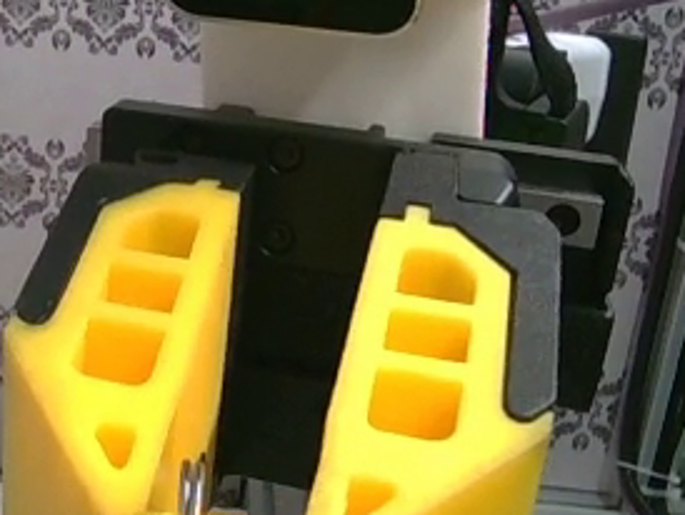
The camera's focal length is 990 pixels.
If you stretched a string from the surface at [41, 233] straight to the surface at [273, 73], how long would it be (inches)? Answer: approximately 22.4 inches
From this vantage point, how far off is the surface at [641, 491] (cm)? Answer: approximately 77.2 centimeters
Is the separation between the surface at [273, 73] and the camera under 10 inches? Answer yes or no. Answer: yes
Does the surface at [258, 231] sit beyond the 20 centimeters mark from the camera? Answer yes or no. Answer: no
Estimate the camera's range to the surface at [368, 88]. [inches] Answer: approximately 7.0 inches
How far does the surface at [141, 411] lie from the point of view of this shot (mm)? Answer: approximately 118 millimeters
